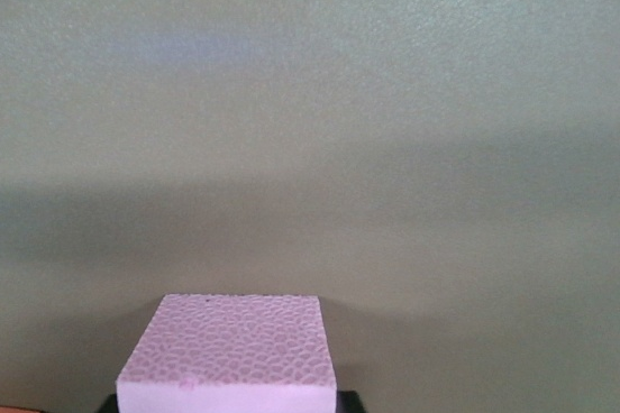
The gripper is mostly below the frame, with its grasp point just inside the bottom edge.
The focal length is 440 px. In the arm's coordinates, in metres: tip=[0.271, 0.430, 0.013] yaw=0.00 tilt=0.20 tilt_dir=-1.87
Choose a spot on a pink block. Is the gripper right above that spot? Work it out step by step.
Pink block: pixel (227, 382)
Going straight down, the gripper lands at: (234, 404)
Offset right in the picture ≈ 0.004 m
Offset up in the picture ≈ 0.039 m
Picture right, in the arm's axes = (cos(yaw), sin(yaw)) = (cos(0.00), sin(0.00)) = (1.000, 0.000)
Picture up, in the arm's axes = (-sin(yaw), cos(yaw)) = (0.000, 1.000)
Move = offset right * picture right + offset up * picture up = 0.004 * (1.000, 0.000) + 0.039 * (0.000, 1.000) = (0.004, 0.039) m
New position = tip + move = (0.271, 0.430) + (0.004, 0.039) = (0.275, 0.469) m
Distance to move = sqrt(0.004^2 + 0.039^2) = 0.039 m
Lined up (within 0.02 m)? 0.039 >= 0.02, so no
